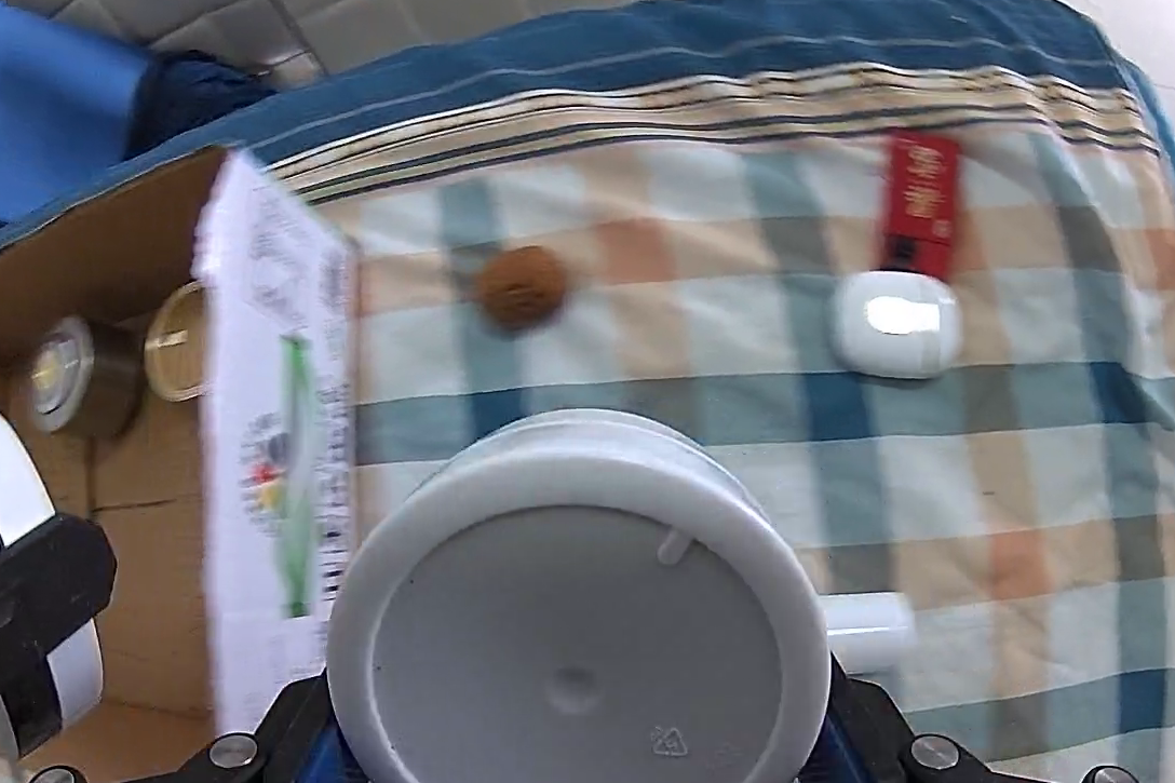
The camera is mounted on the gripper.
[request] If the white case seen at (x=895, y=325) were pushed to the left in the image, would it end up nearer the photo's centre?
[reply] yes
[request] If the robot grabbed at the view's centre and missed the red packet seen at (x=922, y=188), which way should the next attempt move, left or right?
[reply] right
[request] To crop away whatever lies beyond the brown walnut, on the side opposite the red packet seen at (x=922, y=188), which edge of the image would you trim, right or left?
[reply] left
